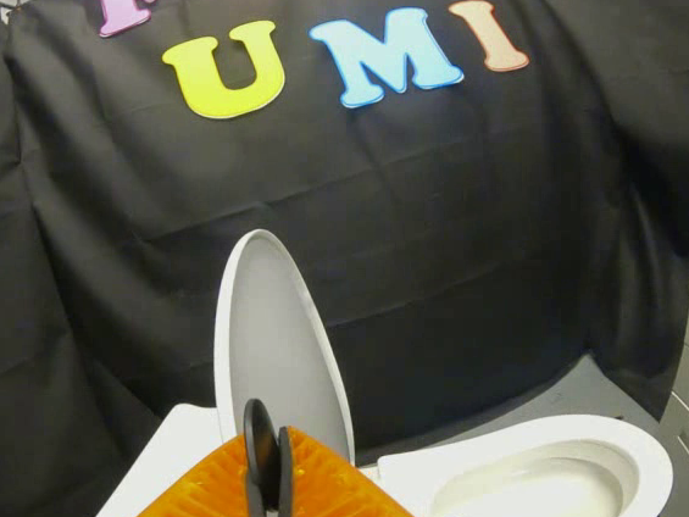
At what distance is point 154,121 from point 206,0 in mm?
464

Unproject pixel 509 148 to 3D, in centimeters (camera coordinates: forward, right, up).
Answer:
(107.5, 49.5, 36.8)

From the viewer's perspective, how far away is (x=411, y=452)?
1.787 ft

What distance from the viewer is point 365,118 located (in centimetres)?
99.2

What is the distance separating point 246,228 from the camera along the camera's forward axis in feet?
3.236

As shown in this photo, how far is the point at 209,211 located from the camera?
96.1 cm

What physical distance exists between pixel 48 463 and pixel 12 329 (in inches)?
15.32

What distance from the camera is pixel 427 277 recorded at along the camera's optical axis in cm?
109.4

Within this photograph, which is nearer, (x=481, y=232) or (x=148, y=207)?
(x=148, y=207)

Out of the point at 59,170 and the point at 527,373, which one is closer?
the point at 59,170

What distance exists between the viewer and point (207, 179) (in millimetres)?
949

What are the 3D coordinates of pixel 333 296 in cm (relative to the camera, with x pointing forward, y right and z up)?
(105.3, -2.8, -11.6)

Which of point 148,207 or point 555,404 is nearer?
point 148,207

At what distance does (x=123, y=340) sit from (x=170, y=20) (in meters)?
1.062

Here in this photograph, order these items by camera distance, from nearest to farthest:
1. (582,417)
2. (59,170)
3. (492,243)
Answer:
(582,417), (59,170), (492,243)

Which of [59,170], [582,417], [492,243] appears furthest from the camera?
[492,243]

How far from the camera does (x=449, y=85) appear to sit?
1.013m

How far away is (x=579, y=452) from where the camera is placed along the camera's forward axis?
0.454 m

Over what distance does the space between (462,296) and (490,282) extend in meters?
0.104

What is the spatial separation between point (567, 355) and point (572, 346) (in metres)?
0.040

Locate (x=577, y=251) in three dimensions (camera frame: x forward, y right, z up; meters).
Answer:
(1.194, 0.794, 0.029)

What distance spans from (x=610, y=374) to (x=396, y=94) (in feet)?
4.508

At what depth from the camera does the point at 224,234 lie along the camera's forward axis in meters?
0.979
